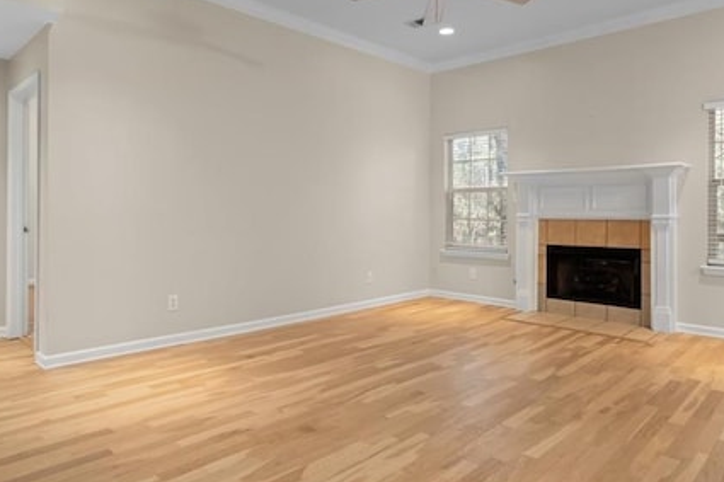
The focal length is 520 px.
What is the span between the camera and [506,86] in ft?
20.8

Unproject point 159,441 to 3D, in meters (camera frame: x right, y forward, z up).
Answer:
(-1.04, 2.71, -1.02)

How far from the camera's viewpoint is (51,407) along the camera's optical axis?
3.16 meters

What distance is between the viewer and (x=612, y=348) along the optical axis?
4.59m

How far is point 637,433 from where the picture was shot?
2.84 metres

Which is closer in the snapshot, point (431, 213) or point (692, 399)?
point (692, 399)

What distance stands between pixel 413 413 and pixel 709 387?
2090mm

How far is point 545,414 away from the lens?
3.08 m

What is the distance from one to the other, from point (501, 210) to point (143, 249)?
4.28 metres

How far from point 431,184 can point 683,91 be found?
124 inches

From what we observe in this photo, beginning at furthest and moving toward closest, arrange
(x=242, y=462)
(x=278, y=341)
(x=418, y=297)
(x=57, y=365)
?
(x=418, y=297) → (x=278, y=341) → (x=57, y=365) → (x=242, y=462)

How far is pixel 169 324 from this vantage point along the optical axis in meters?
4.55

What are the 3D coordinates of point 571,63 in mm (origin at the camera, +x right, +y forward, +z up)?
(2384, 5786, 2024)

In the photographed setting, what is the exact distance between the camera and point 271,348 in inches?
179

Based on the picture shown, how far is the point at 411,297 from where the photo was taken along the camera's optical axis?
696 centimetres

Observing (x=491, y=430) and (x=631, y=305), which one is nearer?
(x=491, y=430)

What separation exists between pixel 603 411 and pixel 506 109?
417cm

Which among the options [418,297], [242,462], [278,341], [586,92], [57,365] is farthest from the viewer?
[418,297]

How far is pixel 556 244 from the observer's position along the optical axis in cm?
599

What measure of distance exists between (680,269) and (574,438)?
10.6ft

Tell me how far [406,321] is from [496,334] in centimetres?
102

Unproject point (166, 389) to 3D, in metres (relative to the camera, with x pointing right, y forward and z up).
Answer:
(-1.30, 3.49, -0.97)

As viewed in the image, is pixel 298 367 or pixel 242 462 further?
pixel 298 367
